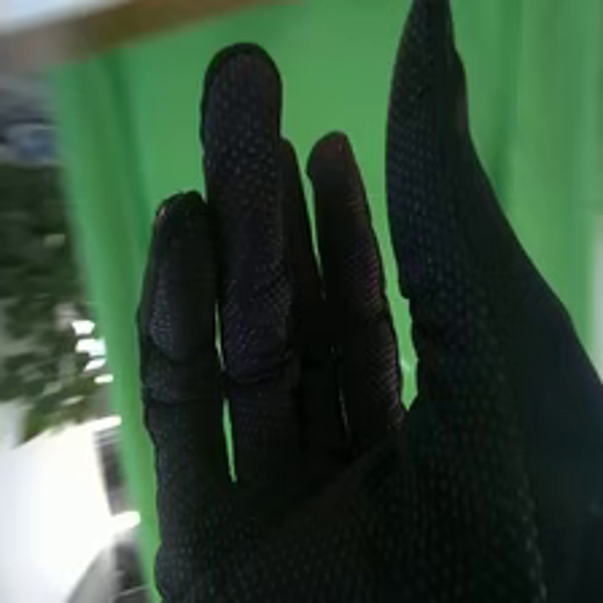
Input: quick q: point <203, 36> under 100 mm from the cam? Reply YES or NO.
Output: NO
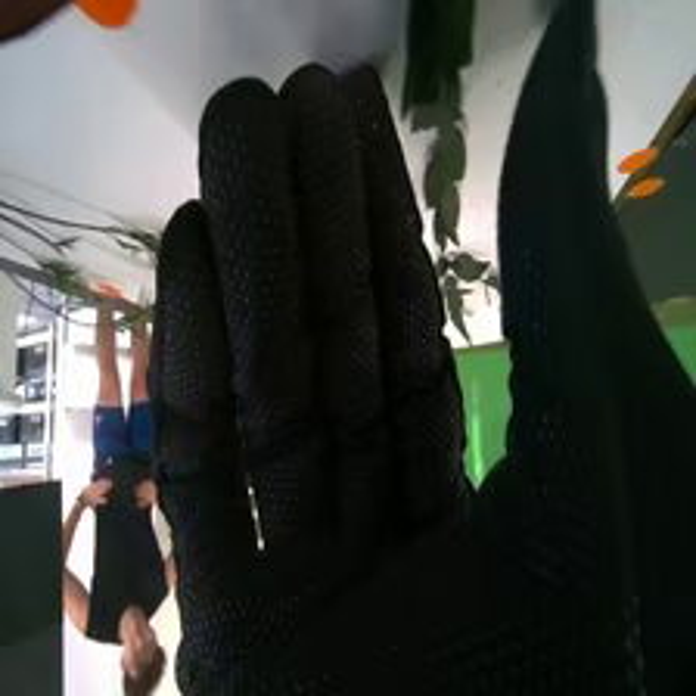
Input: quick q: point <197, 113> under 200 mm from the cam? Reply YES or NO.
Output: YES
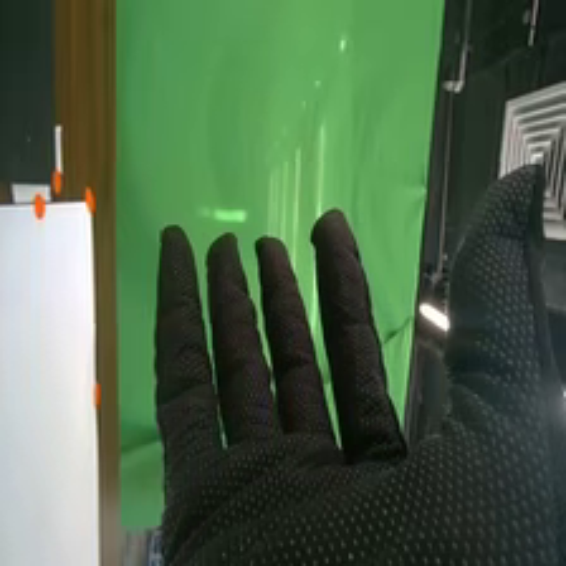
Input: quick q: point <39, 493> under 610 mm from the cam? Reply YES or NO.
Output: YES
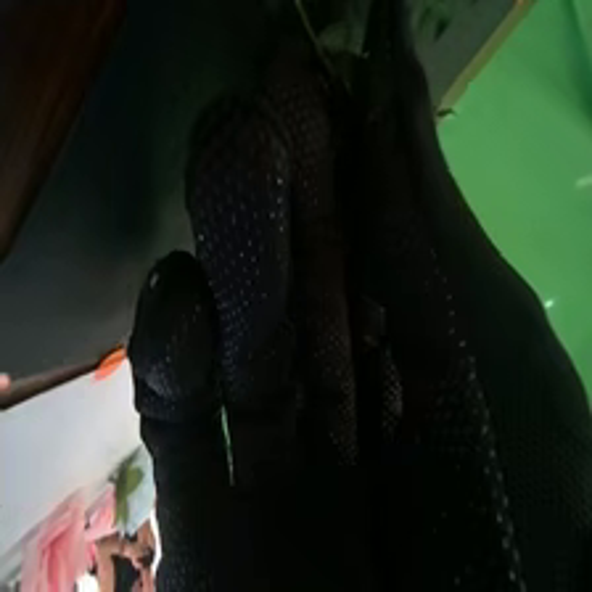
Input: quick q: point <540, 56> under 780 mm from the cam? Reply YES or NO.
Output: NO
